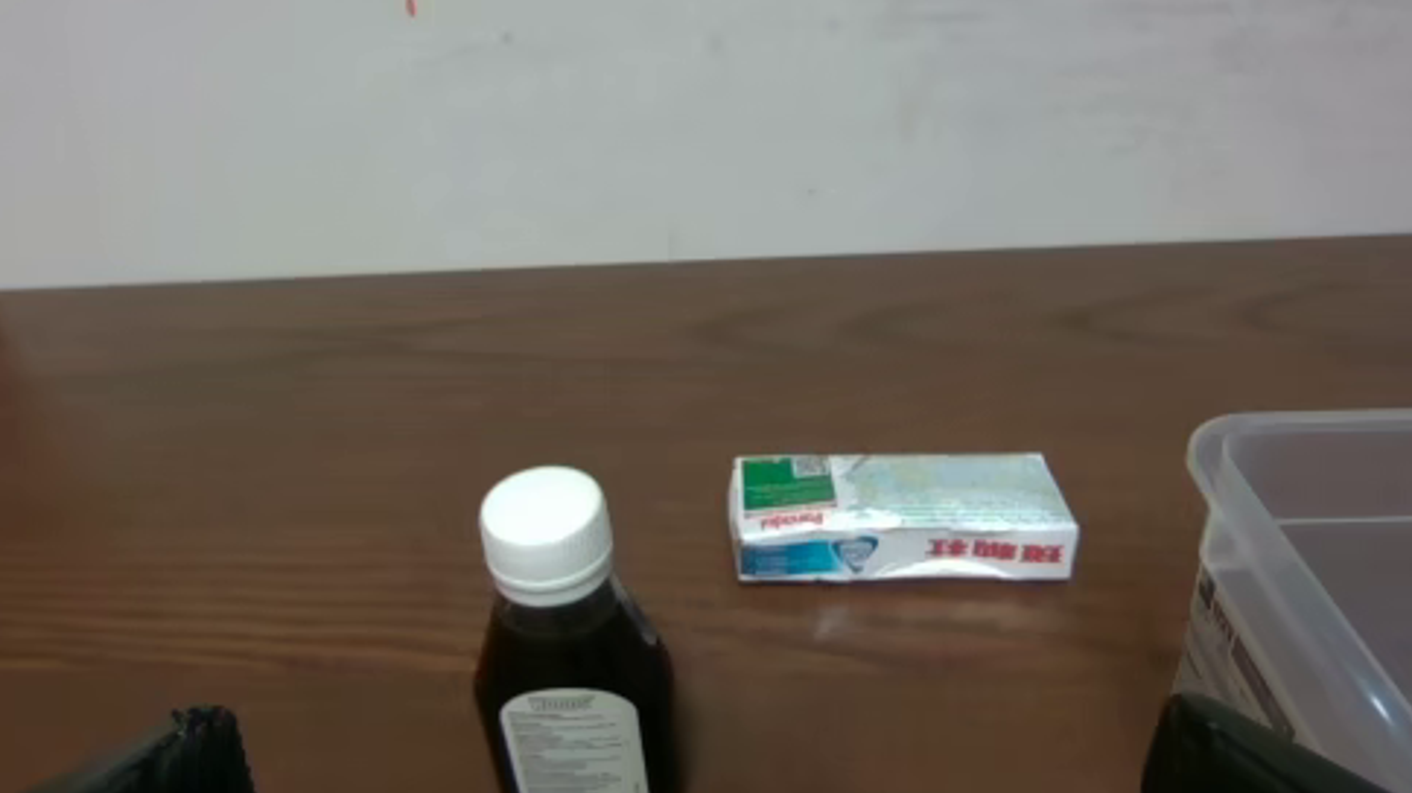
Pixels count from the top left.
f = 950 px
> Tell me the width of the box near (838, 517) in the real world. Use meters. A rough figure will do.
0.05 m
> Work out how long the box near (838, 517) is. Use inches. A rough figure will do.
5 in
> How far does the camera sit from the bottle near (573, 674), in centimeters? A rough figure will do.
23 cm
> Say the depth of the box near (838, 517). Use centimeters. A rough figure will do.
34 cm
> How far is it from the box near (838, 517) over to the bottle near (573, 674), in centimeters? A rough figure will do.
14 cm
